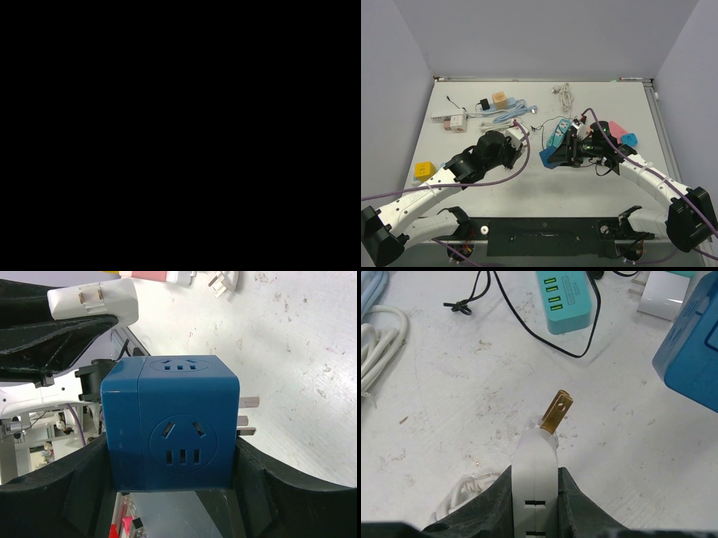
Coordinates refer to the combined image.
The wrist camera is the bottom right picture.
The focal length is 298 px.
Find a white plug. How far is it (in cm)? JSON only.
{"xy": [535, 450], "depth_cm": 10.7}
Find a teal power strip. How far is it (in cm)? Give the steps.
Location: (562, 298)
Edges: (543, 303), (590, 295)
Apparent span = √((590 − 543)² + (303 − 295)²) = 48 px
True span ≈ 4.9 cm
Depth = focal length × true span / apparent span = 298 × 4.9 / 48 = 30.4 cm
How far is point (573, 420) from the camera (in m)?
0.326
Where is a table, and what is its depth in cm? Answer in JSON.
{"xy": [466, 380], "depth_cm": 33.8}
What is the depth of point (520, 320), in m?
0.337
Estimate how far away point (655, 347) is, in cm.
33.0
